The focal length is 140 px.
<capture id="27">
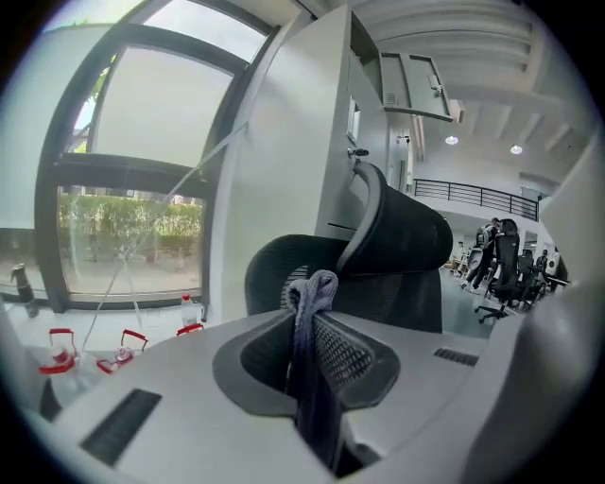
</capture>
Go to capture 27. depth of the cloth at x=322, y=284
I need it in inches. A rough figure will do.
4 inches
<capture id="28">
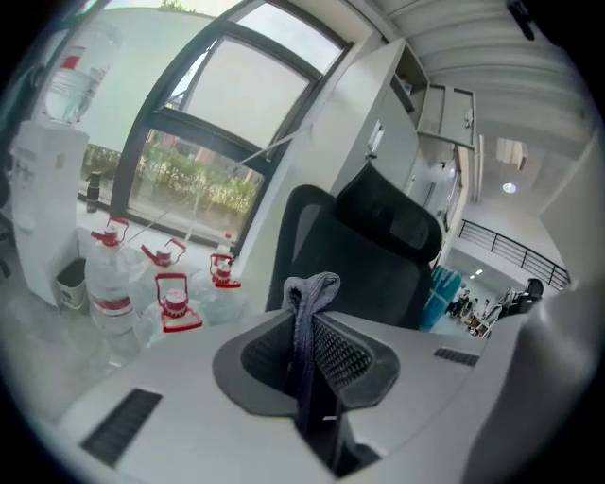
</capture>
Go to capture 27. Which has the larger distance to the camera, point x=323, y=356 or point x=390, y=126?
point x=390, y=126
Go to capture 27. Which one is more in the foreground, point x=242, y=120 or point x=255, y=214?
point x=255, y=214
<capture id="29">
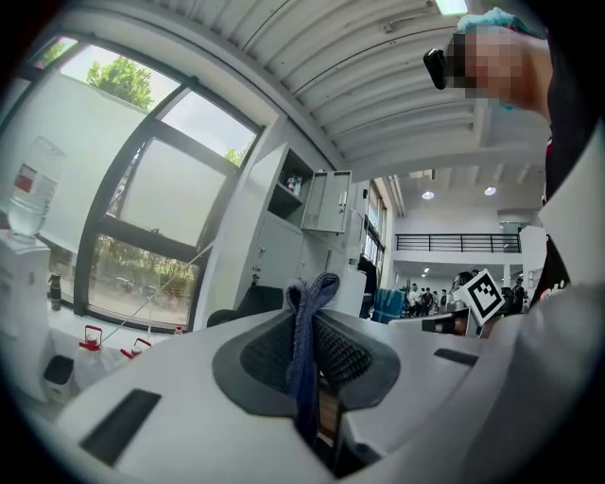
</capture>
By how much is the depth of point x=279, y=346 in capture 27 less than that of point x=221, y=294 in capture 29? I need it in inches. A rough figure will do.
23 inches
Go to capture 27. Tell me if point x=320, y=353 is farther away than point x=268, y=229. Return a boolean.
false
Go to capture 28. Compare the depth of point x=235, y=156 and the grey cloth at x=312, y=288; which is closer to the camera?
the grey cloth at x=312, y=288
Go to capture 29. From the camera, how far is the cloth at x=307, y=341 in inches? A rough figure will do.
4 inches
